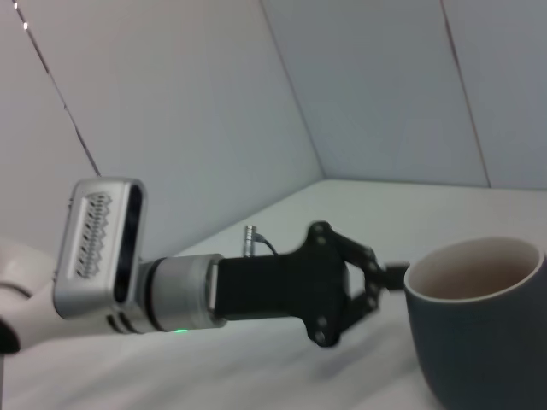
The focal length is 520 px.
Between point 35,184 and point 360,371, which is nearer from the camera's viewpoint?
point 360,371

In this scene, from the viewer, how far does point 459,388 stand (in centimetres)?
29.8

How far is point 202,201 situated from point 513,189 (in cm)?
49.0

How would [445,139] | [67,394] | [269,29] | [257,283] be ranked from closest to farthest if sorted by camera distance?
[257,283], [67,394], [445,139], [269,29]

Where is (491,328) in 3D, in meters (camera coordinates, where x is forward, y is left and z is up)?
(0.277, -0.113, -0.065)

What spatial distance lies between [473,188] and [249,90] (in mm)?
420

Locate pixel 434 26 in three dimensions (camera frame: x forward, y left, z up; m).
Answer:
(0.597, -0.178, 0.205)

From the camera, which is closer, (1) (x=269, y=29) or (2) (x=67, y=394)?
(2) (x=67, y=394)

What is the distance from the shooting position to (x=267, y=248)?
73.9cm

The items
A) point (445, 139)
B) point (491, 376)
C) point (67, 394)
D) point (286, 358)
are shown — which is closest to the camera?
point (491, 376)

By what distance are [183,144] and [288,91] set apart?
0.711ft

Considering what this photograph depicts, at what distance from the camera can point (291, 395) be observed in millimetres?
403

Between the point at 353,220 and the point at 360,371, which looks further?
the point at 353,220

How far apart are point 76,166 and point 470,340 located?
2.206ft

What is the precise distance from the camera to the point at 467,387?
295 mm

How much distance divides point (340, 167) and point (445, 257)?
580 mm

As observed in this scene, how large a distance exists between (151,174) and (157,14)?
9.94 inches

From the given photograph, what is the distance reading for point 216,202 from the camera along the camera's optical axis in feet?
2.954

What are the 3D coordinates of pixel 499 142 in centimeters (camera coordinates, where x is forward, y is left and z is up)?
(60.1, -25.3, 7.4)

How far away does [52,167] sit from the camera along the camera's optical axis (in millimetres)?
782

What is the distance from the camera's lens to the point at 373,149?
0.803 m

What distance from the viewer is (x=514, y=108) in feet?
1.842

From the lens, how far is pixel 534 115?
0.545 m
